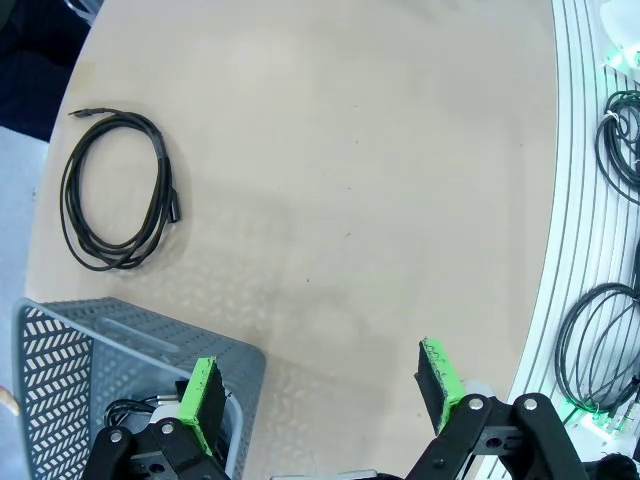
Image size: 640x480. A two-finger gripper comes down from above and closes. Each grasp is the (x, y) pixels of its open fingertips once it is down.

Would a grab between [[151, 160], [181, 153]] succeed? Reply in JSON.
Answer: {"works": true}

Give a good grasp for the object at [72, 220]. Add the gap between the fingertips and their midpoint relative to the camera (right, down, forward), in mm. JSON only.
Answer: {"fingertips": [[145, 181], [187, 148]], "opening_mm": 57, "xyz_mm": [-164, -95, 334]}

